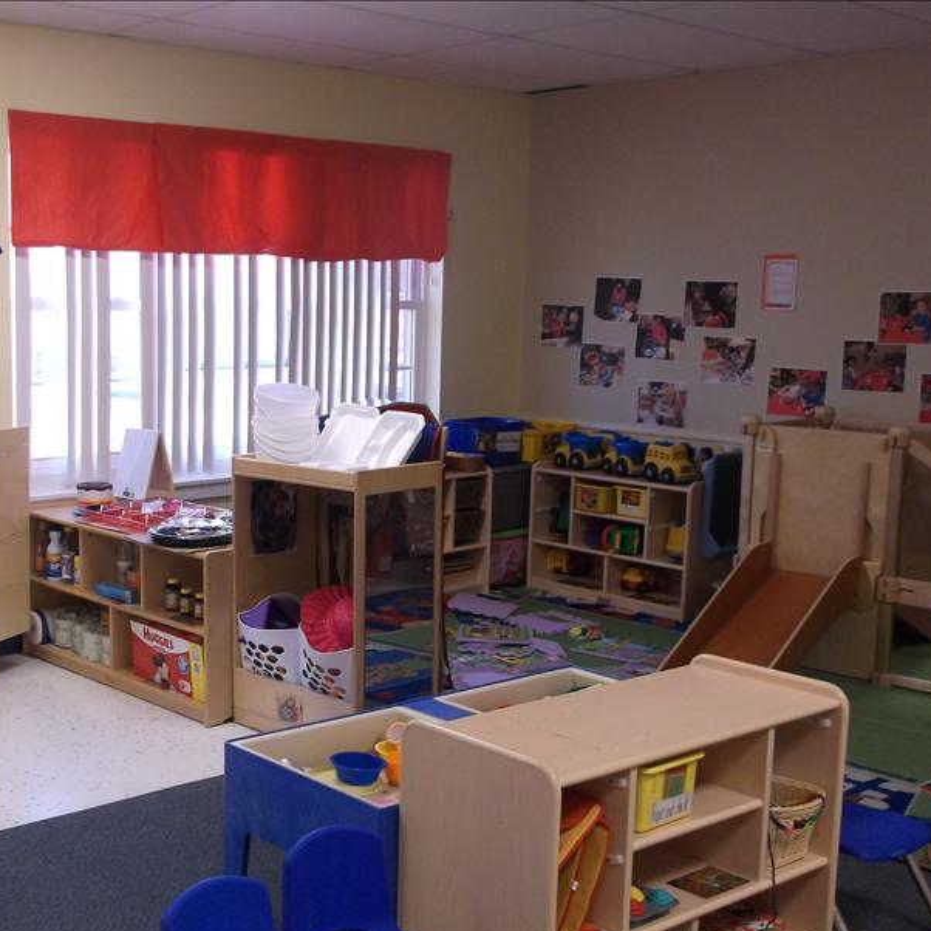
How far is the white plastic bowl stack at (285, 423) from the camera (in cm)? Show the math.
Opposite edges: (285, 382), (285, 463)
Physical span ≈ 30.7 cm
Span in pixels = 463 - 382 = 81 px
Focal length ≈ 1400 px
Depth = focal length * physical span / span in pixels = 1400 * 30.7 / 81 = 530.6 cm
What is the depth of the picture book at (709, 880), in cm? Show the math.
Opposite edges: (668, 881), (749, 880)
Physical span ≈ 20.2 cm
Span in pixels = sqrt((749 - 668)^2 + (881 - 880)^2) = 81 px
Depth = focal length * physical span / span in pixels = 1400 * 20.2 / 81 = 349.1 cm
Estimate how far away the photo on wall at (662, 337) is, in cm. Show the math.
Opposite edges: (635, 337), (684, 337)
Physical span ≈ 28.0 cm
Span in pixels = 684 - 635 = 49 px
Depth = focal length * physical span / span in pixels = 1400 * 28.0 / 49 = 800.0 cm
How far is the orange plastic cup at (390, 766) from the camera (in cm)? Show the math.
Opposite edges: (388, 740), (389, 785)
Physical span ≈ 11.8 cm
Span in pixels = sqrt((389 - 388)^2 + (785 - 740)^2) = 45 px
Depth = focal length * physical span / span in pixels = 1400 * 11.8 / 45 = 367.1 cm
